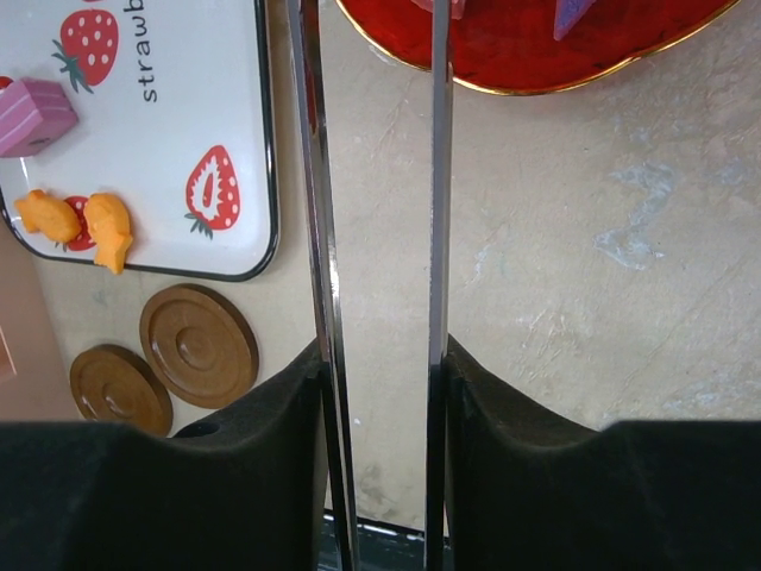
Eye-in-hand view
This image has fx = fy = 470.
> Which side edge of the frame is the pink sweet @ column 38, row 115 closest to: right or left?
Left
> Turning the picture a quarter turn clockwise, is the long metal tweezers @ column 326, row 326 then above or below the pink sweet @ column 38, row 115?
Below
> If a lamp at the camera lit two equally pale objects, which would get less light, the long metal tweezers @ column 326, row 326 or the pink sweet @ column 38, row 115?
The pink sweet
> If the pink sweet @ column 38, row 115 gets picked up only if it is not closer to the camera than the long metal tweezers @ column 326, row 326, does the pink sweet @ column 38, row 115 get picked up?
Yes
